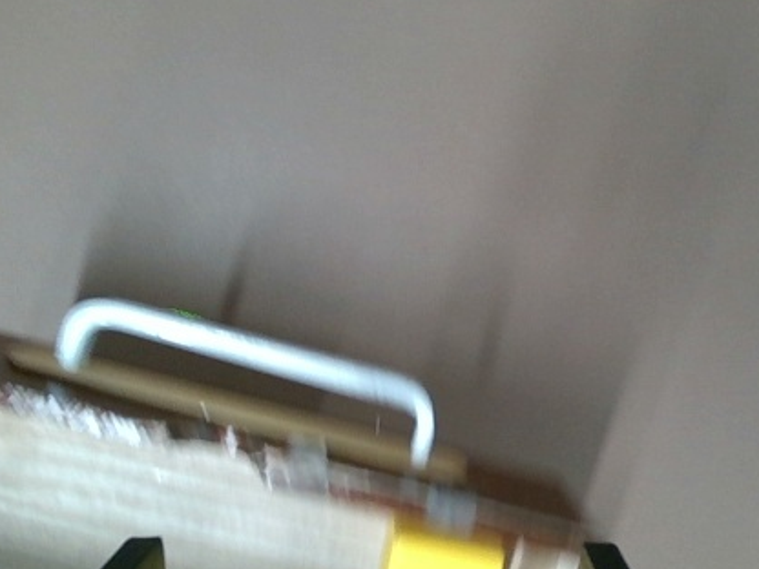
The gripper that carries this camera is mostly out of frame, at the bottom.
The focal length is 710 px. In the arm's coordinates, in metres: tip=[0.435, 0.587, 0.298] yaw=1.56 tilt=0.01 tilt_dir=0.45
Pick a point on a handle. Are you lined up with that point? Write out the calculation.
Handle: pixel (382, 387)
Where the gripper would land: (397, 395)
Error right in the image: about -0.007 m
Error up in the image: about 0.004 m
Image right, in the arm's axes = (cos(yaw), sin(yaw)) = (cos(1.56), sin(1.56)) = (0.011, 1.000)
Image up, in the arm's axes = (-sin(yaw), cos(yaw)) = (-1.000, 0.011)
Move = error right * image right + error up * image up = -0.007 * (0.011, 1.000) + 0.004 * (-1.000, 0.011) = (-0.004, -0.007) m
Target = tip + move = (0.435, 0.587) + (-0.004, -0.007) = (0.431, 0.580) m
Distance to move = sqrt((-0.004)^2 + (-0.007)^2) = 0.008 m
Lined up (within 0.02 m)? 0.008 < 0.02, so yes
